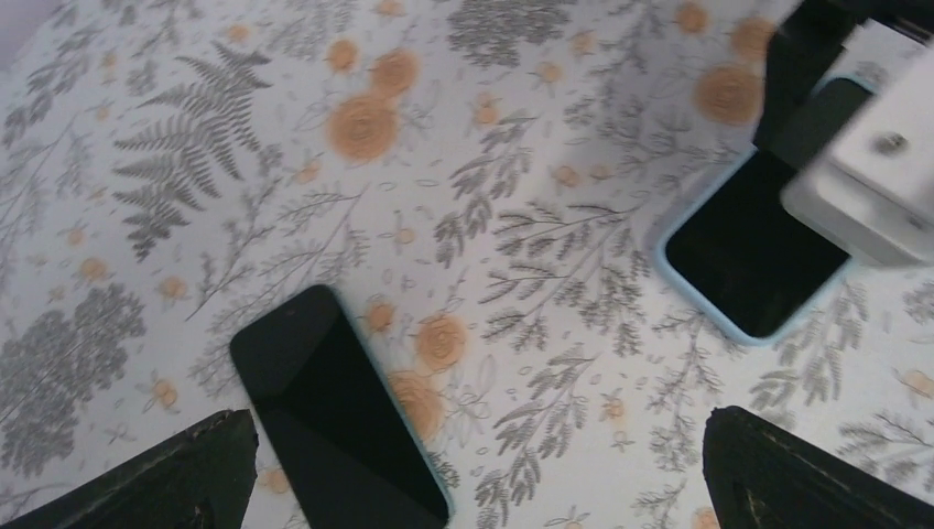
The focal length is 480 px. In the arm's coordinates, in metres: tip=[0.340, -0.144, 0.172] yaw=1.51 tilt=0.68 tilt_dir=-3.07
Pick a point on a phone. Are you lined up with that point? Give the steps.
Phone: at (365, 482)
Spot straight below the gripper: (512, 400)
Error right in the image ~ -0.077 m
Error up in the image ~ -0.041 m
Image right, in the arm's axes = (cos(yaw), sin(yaw)) = (cos(1.51), sin(1.51)) = (0.061, 0.998)
Image up, in the arm's axes = (-sin(yaw), cos(yaw)) = (-0.998, 0.061)
Move = error right * image right + error up * image up = -0.077 * (0.061, 0.998) + (-0.041) * (-0.998, 0.061) = (0.036, -0.079) m
New position = tip + move = (0.340, -0.144) + (0.036, -0.079) = (0.376, -0.223) m
Distance to move = sqrt(0.036**2 + (-0.079)**2) = 0.087 m
Lined up (within 0.02 m)? 0.087 >= 0.02, so no
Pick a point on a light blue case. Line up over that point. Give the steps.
Light blue case: at (685, 289)
Spot straight below the gripper: (512, 400)
Error right in the image ~ 0.094 m
Error up in the image ~ 0.057 m
Image right, in the arm's axes = (cos(yaw), sin(yaw)) = (cos(1.51), sin(1.51)) = (0.061, 0.998)
Image up, in the arm's axes = (-sin(yaw), cos(yaw)) = (-0.998, 0.061)
Move = error right * image right + error up * image up = 0.094 * (0.061, 0.998) + 0.057 * (-0.998, 0.061) = (-0.051, 0.097) m
New position = tip + move = (0.340, -0.144) + (-0.051, 0.097) = (0.289, -0.047) m
Distance to move = sqrt((-0.051)**2 + 0.097**2) = 0.110 m
Lined up before moving (within 0.02 m)? 0.110 >= 0.02, so no
